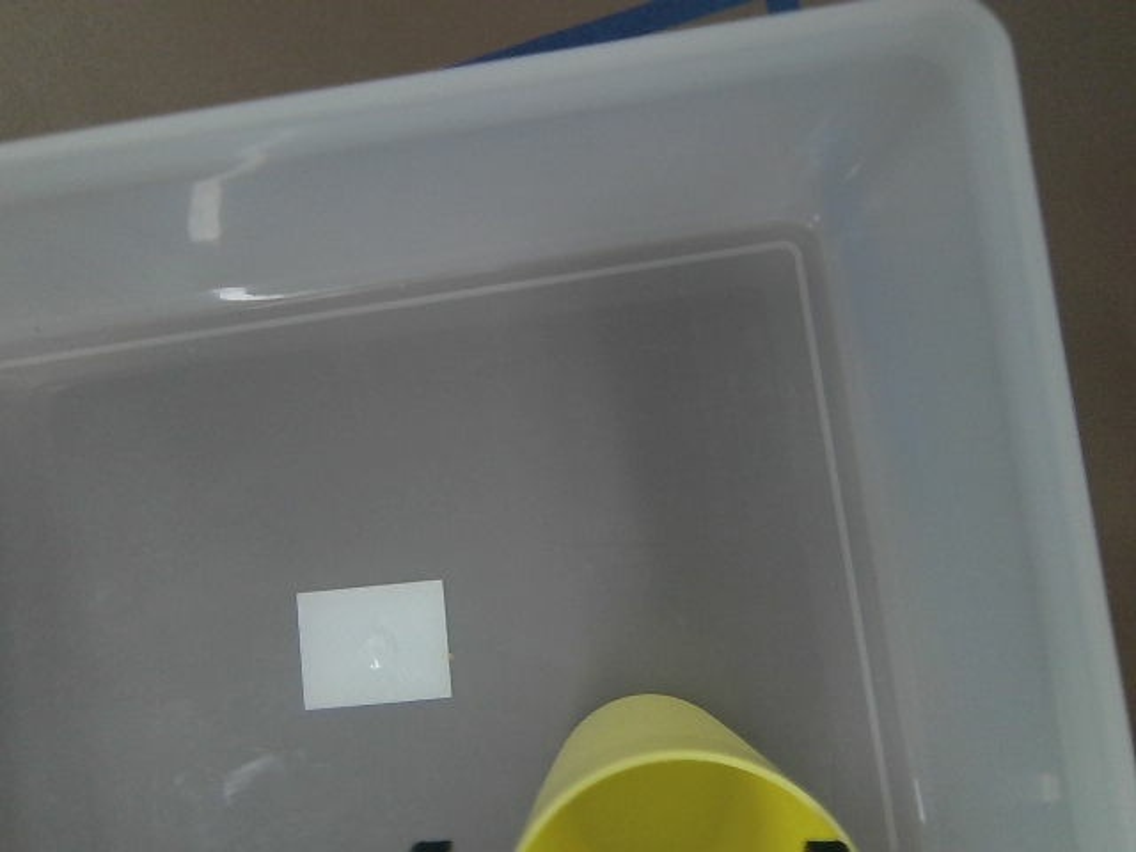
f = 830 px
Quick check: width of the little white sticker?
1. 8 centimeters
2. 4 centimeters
2. 4 centimeters

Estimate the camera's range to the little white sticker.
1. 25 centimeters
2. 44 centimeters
1. 25 centimeters

